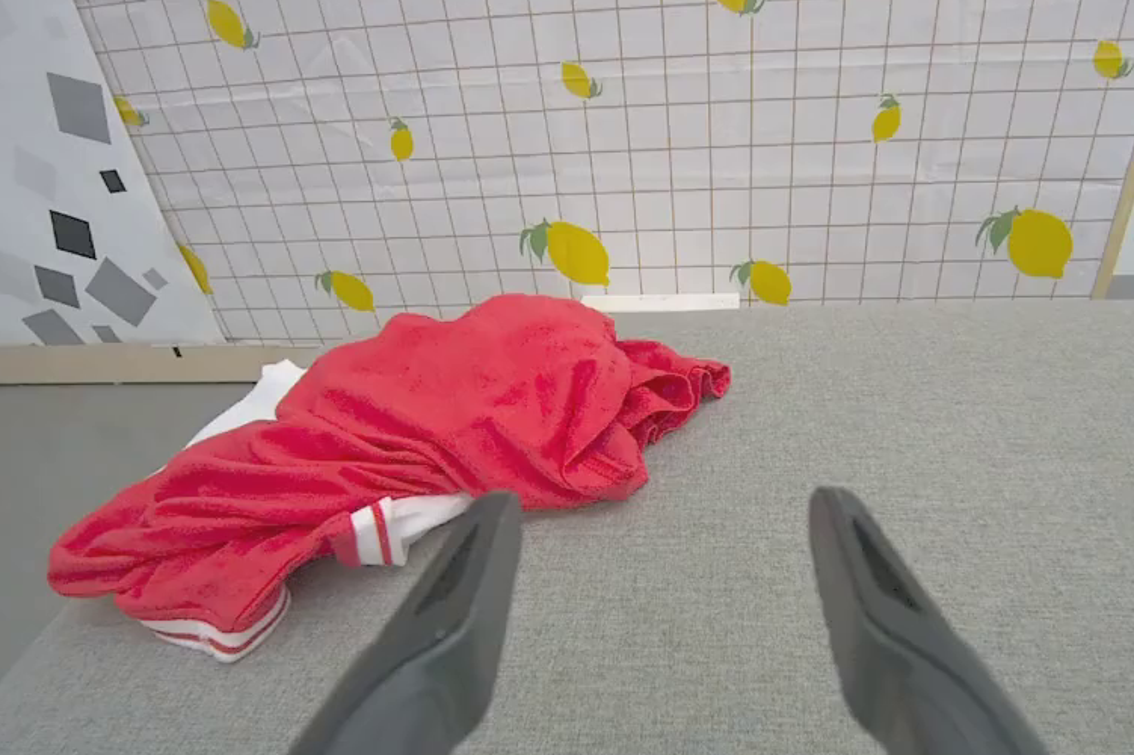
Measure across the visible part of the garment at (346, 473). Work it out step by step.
Real size: about 28.9 cm
Edge pixels: (59, 593), (659, 344)
Apparent size = sqrt((659 - 59)^2 + (593 - 344)^2) = 650 px
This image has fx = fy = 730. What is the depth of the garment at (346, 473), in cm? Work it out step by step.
Distance from the camera = focal length * real size / apparent size = 730 * 28.9 / 650 = 32.5 cm
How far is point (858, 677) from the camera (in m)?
0.089
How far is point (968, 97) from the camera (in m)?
0.803
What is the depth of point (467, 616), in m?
0.083
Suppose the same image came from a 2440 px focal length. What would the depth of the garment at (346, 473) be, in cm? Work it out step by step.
Distance from the camera = focal length * real size / apparent size = 2440 * 28.9 / 650 = 108.5 cm
